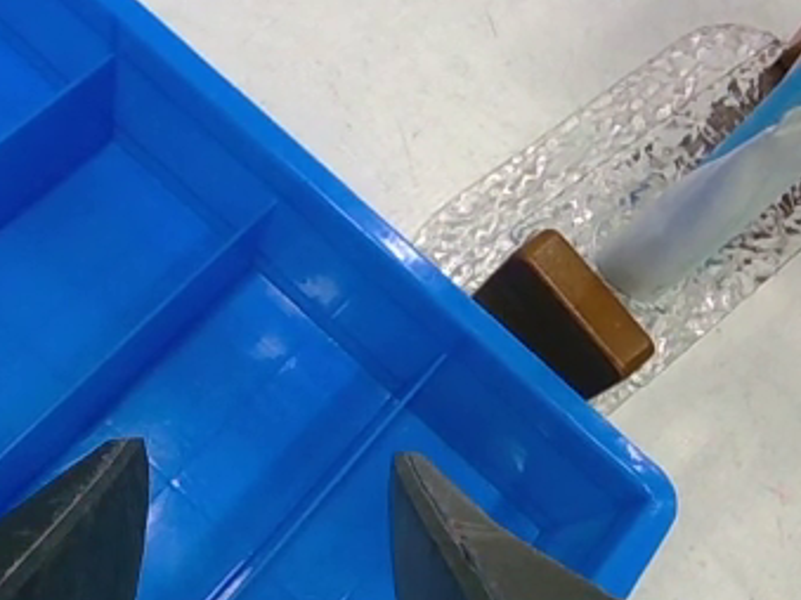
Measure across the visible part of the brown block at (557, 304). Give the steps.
Actual size ≈ 5.9 cm
Edges: (510, 257), (629, 376)
Size in pixels = √((629 − 510)² + (376 − 257)²) = 168 px
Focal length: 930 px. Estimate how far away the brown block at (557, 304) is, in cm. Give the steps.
Distance from the camera = focal length × actual size ÷ size in pixels = 930 × 5.9 ÷ 168 = 32.7 cm
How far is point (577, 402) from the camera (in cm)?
31.1
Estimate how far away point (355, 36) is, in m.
0.446
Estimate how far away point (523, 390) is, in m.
0.314
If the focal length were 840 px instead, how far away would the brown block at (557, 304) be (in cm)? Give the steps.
Distance from the camera = focal length × actual size ÷ size in pixels = 840 × 5.9 ÷ 168 = 29.5 cm
